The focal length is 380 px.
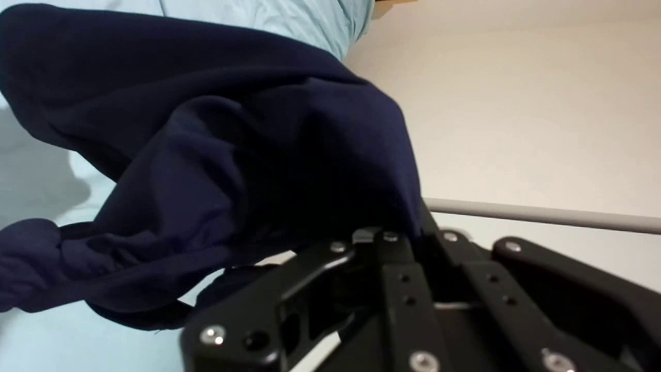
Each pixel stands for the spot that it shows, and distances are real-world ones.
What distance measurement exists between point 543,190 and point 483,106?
41.6 cm

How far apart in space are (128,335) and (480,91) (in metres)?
1.365

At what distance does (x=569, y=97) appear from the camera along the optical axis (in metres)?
1.249

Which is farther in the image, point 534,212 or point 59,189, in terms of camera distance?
point 534,212

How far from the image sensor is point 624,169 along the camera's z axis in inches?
41.86

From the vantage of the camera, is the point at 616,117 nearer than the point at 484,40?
Yes

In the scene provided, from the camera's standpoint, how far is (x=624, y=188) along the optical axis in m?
1.040

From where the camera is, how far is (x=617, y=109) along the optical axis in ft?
3.783

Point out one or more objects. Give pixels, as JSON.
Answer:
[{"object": "cloth", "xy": [217, 139]}]

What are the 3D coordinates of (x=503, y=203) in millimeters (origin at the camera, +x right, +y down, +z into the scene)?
(540, 54, 1202)

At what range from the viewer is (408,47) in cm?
176.9

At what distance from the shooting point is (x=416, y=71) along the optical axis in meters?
1.674

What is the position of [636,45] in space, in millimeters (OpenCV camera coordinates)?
(981, -456, 1226)

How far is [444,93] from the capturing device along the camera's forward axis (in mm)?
1539

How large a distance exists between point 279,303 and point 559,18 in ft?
5.617

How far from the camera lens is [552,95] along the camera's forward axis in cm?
128.5

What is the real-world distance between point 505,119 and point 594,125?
10.47 inches

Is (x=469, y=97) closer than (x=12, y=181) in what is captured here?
No
